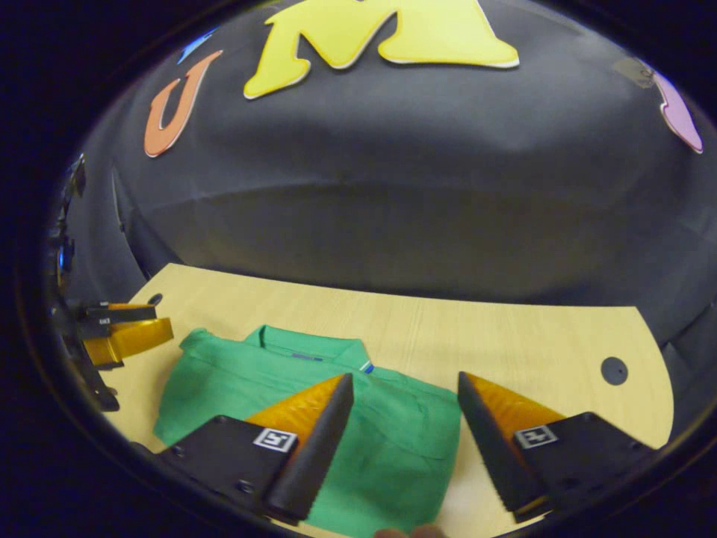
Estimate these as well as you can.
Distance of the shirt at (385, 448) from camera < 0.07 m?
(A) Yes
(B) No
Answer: (B) No
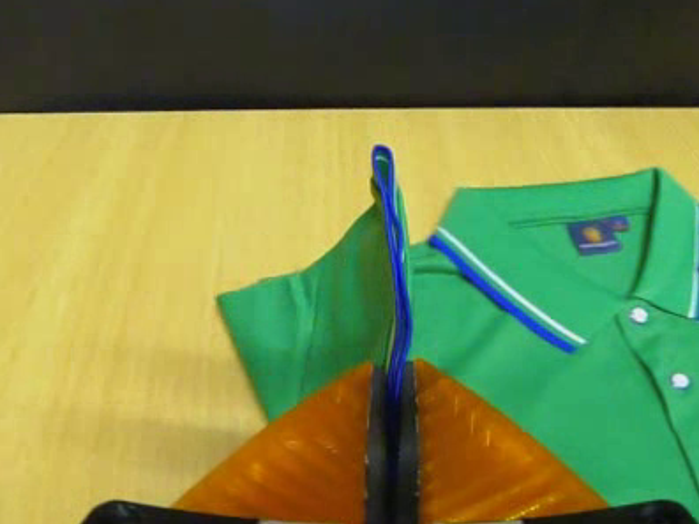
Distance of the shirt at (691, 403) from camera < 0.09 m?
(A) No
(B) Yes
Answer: (A) No
